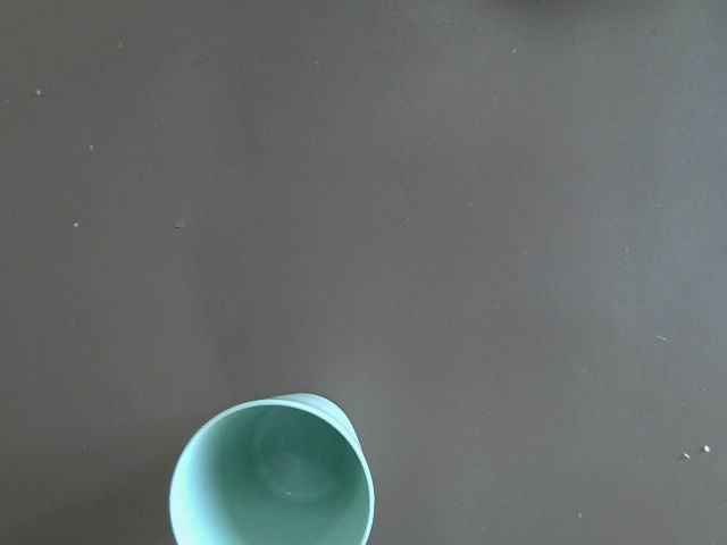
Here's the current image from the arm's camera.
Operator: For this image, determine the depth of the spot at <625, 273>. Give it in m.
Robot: 0.281 m
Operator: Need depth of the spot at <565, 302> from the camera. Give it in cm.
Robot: 28.1 cm
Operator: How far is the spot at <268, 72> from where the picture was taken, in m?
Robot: 0.296 m
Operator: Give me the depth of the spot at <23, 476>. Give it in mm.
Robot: 284 mm
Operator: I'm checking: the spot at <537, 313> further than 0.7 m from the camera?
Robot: nope
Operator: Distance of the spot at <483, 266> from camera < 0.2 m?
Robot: nope
